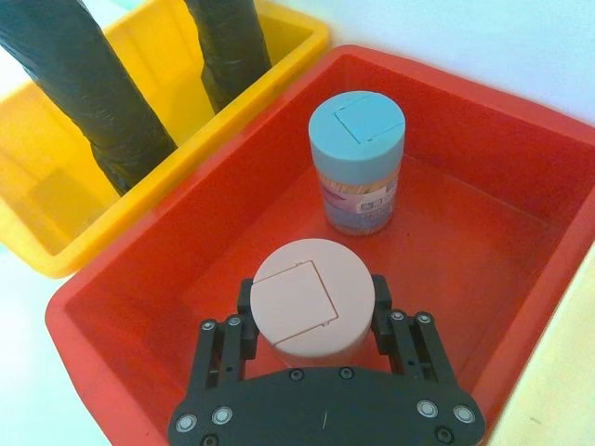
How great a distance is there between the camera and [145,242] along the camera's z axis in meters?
0.190

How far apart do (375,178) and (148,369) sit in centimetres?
15.1

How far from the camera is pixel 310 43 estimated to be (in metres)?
0.246

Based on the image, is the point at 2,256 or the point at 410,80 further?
the point at 2,256

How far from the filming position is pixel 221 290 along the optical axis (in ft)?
0.765

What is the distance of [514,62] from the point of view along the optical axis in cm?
19.0

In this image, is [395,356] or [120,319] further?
[120,319]

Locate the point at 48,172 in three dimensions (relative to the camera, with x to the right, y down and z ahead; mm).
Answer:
(-211, -43, 305)

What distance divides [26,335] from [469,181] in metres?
0.315

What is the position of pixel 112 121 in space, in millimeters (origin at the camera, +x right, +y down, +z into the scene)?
(-103, -56, 200)

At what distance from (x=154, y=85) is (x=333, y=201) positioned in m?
0.227

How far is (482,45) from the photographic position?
0.197m

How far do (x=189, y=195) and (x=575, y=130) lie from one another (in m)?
0.197

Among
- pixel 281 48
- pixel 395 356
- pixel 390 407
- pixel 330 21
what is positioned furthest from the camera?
pixel 281 48

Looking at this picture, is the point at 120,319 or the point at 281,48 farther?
the point at 281,48

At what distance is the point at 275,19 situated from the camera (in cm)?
27.0

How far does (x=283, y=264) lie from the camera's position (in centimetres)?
15.7

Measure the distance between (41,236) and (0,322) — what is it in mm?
102

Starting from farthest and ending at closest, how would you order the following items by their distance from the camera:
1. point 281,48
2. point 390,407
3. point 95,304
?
point 281,48
point 95,304
point 390,407

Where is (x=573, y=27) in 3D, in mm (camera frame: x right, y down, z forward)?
(125, -89, 166)

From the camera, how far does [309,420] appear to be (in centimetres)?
9.7

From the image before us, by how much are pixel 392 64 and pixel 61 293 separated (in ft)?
0.719

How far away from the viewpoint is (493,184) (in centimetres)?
22.6
